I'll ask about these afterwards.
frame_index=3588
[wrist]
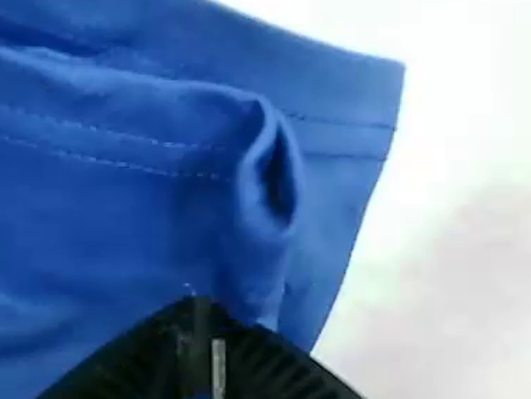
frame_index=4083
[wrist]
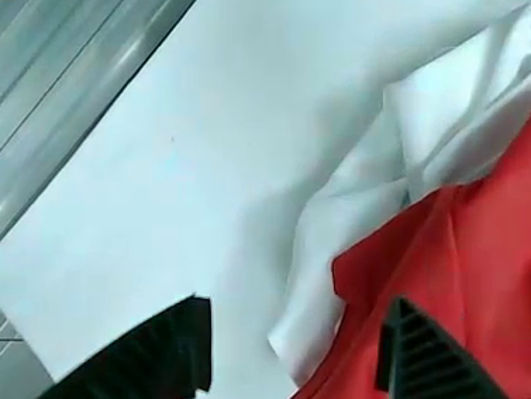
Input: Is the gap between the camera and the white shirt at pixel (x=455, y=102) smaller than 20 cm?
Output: No.
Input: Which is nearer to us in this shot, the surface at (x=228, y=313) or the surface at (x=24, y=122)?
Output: The surface at (x=228, y=313).
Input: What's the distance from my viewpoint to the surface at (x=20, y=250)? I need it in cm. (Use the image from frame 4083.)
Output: Roughly 35.9 cm.
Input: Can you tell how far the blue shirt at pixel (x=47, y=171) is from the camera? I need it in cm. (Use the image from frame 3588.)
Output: Roughly 13.5 cm.
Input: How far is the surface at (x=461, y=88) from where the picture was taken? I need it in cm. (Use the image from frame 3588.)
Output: Roughly 14.6 cm.
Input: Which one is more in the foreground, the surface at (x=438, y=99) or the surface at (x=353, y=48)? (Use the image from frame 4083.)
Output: The surface at (x=438, y=99).
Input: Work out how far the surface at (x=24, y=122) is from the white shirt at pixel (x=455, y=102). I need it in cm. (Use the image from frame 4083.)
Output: Roughly 23.3 cm.
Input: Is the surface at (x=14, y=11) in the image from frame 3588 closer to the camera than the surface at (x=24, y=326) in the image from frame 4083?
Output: Yes.
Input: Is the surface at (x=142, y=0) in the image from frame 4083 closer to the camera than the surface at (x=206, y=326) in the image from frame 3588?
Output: No.
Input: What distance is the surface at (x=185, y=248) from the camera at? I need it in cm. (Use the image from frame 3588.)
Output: Roughly 14.2 cm.
